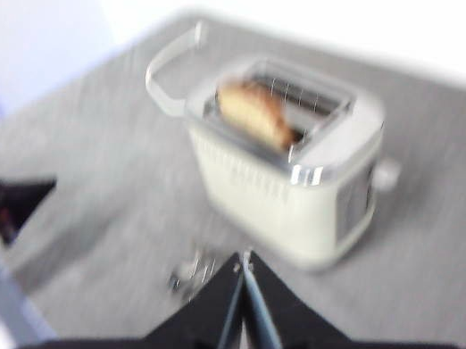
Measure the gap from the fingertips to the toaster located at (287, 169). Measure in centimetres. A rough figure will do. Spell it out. Thirty-two centimetres.
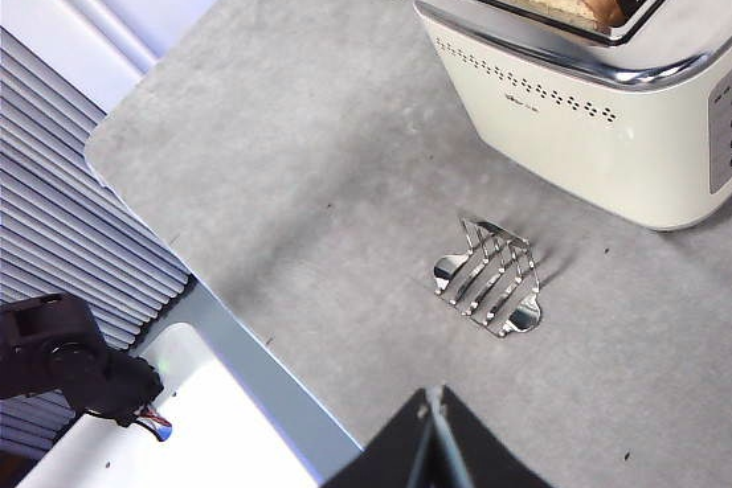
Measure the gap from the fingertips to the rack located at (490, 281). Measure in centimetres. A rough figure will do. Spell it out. Forty centimetres.
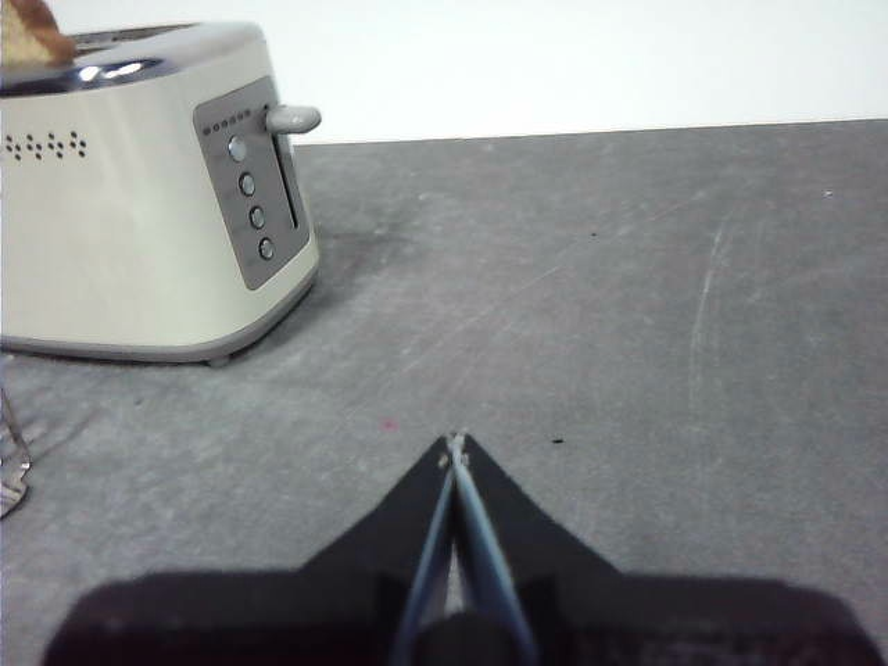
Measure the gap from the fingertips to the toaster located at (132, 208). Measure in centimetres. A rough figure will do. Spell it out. Twenty-eight centimetres.
